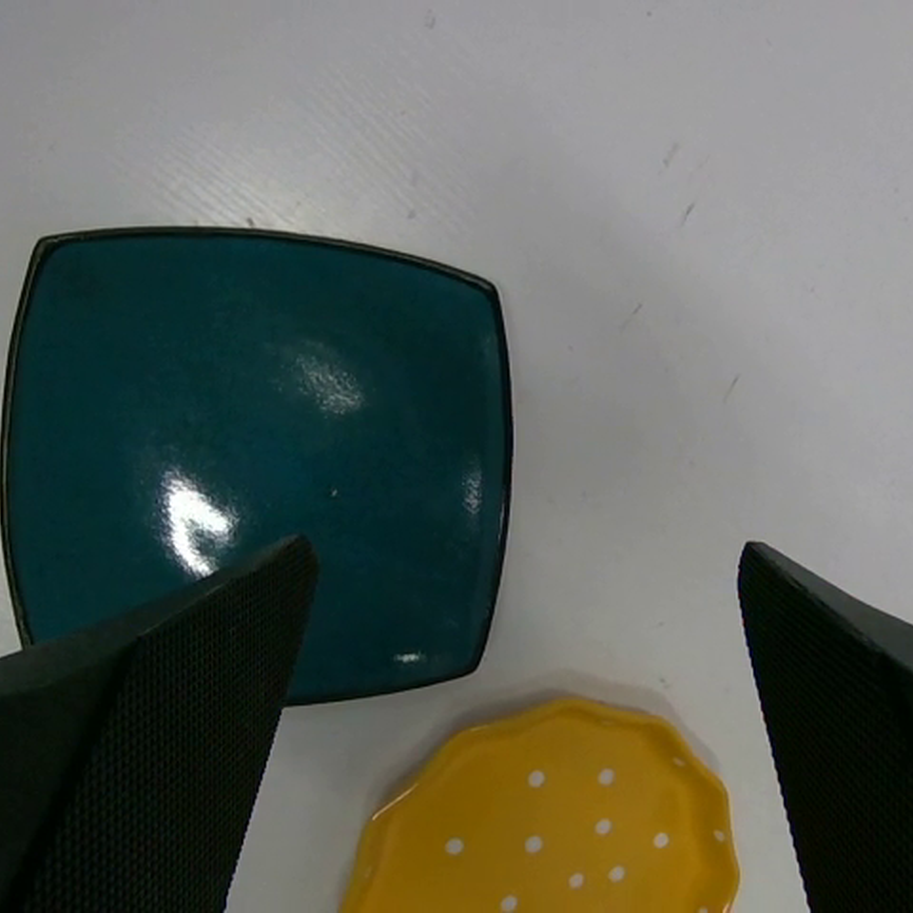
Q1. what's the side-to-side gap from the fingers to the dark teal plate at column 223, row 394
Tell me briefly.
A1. 4.9 inches to the left.

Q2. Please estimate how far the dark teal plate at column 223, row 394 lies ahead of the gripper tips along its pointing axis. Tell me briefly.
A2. 4.8 inches in the pointing direction.

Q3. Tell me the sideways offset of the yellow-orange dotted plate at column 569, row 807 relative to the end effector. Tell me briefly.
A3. 0.5 inches to the right or so.

